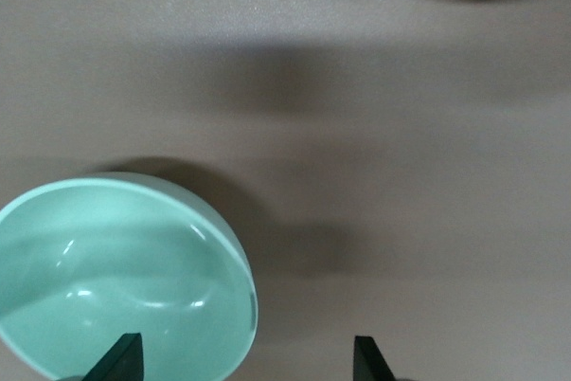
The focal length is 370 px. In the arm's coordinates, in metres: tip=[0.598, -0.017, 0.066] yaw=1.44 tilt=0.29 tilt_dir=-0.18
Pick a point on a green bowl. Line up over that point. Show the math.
Green bowl: pixel (114, 285)
Where the gripper would land: (255, 306)
Offset right in the picture ≈ -0.089 m
Offset up in the picture ≈ -0.010 m, after correcting for the viewing angle (in raw pixels, the point is above the landing spot)
Picture right, in the arm's axes = (cos(yaw), sin(yaw)) = (cos(1.44), sin(1.44)) = (0.130, 0.991)
Picture up, in the arm's axes = (-sin(yaw), cos(yaw)) = (-0.991, 0.130)
Move = offset right · picture right + offset up · picture up = -0.089 · (0.130, 0.991) + (-0.010) · (-0.991, 0.130) = (-0.002, -0.089) m
Goal = tip + move = (0.598, -0.017) + (-0.002, -0.089) = (0.596, -0.106) m
Length of the move = √((-0.002)² + (-0.089)²) = 0.089 m
Lined up before the move (within 0.02 m)? 0.089 ≥ 0.02, so no
